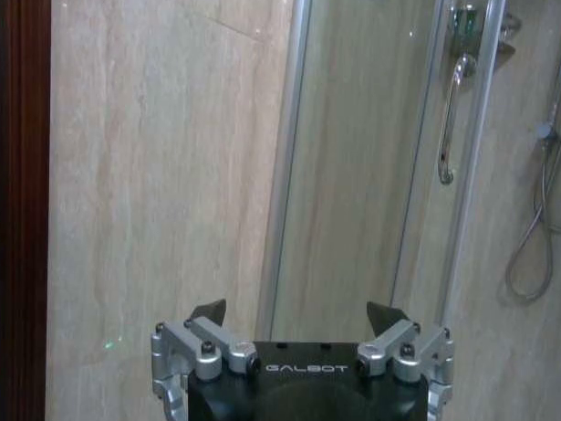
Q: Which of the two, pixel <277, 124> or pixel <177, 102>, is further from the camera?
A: Pixel <277, 124>.
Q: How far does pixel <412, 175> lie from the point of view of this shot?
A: Approximately 54.5 centimetres.
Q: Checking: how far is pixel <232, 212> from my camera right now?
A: Approximately 78.6 centimetres.
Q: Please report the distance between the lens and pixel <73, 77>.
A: Approximately 55.7 centimetres.
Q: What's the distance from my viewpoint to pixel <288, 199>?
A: Approximately 82.0 centimetres.
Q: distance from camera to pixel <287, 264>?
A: Approximately 81.4 centimetres.
